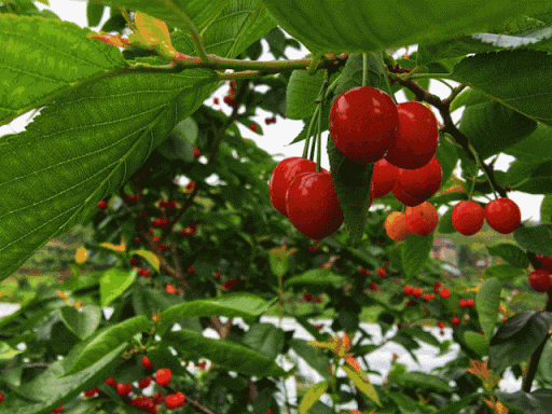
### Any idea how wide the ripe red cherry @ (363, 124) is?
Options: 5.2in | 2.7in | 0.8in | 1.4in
0.8in

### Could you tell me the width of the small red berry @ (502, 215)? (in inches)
0.6in

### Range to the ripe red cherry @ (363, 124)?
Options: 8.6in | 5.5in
5.5in

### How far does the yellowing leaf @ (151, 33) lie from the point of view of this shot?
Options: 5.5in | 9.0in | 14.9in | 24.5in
5.5in

